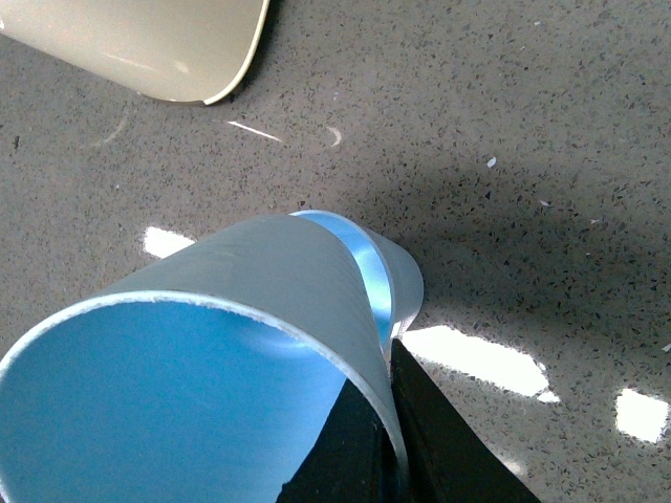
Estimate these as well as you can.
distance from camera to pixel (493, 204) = 0.22 m
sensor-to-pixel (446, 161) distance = 0.23 m
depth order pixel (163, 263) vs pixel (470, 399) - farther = pixel (470, 399)
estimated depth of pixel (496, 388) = 0.22 m
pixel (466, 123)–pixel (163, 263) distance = 0.20 m
